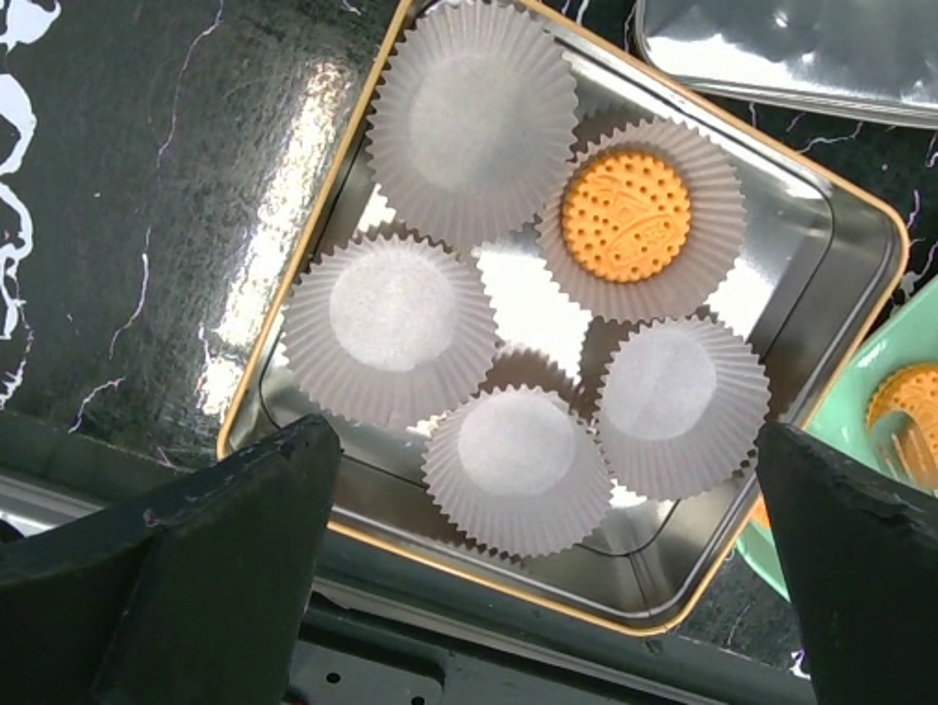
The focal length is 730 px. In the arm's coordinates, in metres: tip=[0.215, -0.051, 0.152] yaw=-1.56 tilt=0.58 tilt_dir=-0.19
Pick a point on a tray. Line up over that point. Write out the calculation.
Tray: at (820, 268)
Spot straight below the gripper: (508, 283)
Gap right in the image ≈ 0.126 m
Gap up in the image ≈ 0.006 m
Image right, in the arm's axes = (cos(yaw), sin(yaw)) = (cos(-1.56), sin(-1.56)) = (0.011, -1.000)
Image up, in the arm's axes = (-sin(yaw), cos(yaw)) = (1.000, 0.011)
Move = gap right * image right + gap up * image up = 0.126 * (0.011, -1.000) + 0.006 * (1.000, 0.011) = (0.007, -0.126) m
Goal = tip + move = (0.215, -0.051) + (0.007, -0.126) = (0.222, -0.177) m
Distance to move = sqrt(0.007^2 + (-0.126)^2) = 0.126 m
Lined up before moving (within 0.02 m)? 0.126 >= 0.02, so no
